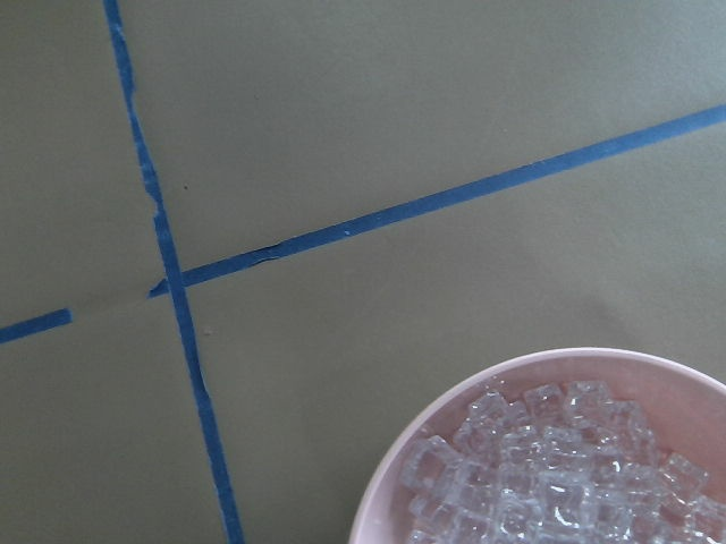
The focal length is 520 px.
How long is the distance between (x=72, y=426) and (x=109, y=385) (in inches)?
1.39

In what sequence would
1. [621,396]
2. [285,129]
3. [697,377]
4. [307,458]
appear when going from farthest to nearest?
[285,129], [307,458], [621,396], [697,377]

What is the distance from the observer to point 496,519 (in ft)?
0.87

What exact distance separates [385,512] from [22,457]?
242mm

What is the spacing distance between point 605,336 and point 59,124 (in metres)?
0.38

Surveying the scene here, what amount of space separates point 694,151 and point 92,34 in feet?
1.32

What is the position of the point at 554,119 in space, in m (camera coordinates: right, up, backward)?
(0.119, 0.095, -0.328)

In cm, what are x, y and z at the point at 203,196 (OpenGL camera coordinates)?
(-10.5, 4.8, -34.2)

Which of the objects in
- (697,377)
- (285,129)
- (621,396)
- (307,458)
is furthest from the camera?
(285,129)

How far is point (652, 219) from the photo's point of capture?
319mm

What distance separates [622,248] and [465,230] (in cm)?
9.5

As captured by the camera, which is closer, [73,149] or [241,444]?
[241,444]

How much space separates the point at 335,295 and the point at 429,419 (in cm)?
12.4

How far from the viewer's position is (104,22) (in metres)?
0.36

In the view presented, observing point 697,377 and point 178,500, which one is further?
point 178,500

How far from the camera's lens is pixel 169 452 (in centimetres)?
32.8

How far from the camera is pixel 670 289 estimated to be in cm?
31.4

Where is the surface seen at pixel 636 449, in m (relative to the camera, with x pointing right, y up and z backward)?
(0.140, -0.092, -0.270)

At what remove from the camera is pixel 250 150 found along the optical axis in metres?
0.34

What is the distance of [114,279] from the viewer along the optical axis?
0.34 meters

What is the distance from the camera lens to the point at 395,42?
0.34m

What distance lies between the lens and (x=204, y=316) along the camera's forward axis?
33.4 centimetres

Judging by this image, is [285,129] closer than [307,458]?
No
